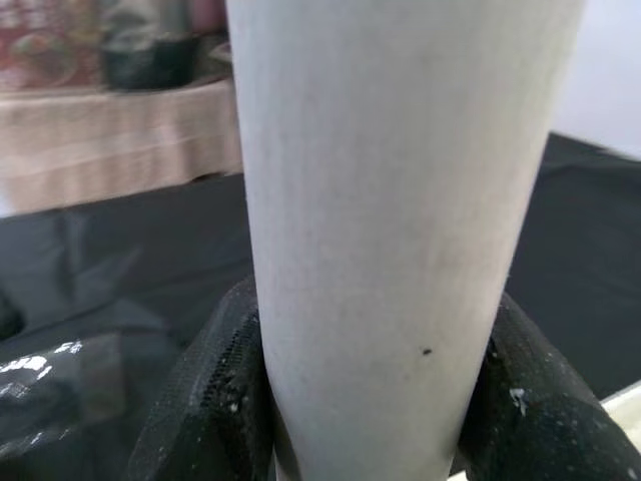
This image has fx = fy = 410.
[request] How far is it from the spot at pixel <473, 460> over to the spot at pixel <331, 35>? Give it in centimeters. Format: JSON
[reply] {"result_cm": 6.7}
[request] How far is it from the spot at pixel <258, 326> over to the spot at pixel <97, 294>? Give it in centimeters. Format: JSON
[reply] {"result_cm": 23.3}
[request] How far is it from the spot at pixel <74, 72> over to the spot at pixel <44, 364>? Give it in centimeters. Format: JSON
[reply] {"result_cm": 75.5}
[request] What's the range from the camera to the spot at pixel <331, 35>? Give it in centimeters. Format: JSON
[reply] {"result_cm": 4.4}
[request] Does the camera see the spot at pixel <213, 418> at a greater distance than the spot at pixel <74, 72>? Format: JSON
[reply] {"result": false}
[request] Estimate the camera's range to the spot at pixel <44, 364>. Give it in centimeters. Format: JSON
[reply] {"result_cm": 21.1}
